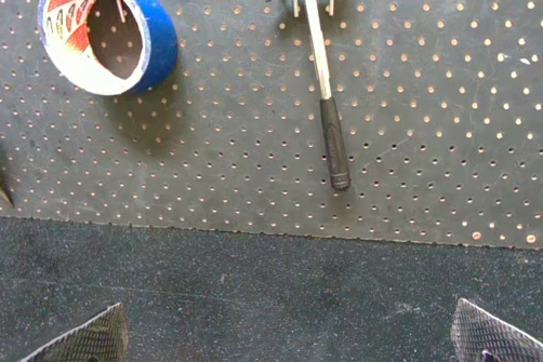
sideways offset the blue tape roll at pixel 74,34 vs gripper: left by 0.186 m
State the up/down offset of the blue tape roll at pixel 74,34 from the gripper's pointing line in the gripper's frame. up by 0.055 m
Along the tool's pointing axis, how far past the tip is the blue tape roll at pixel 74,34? approximately 0.247 m
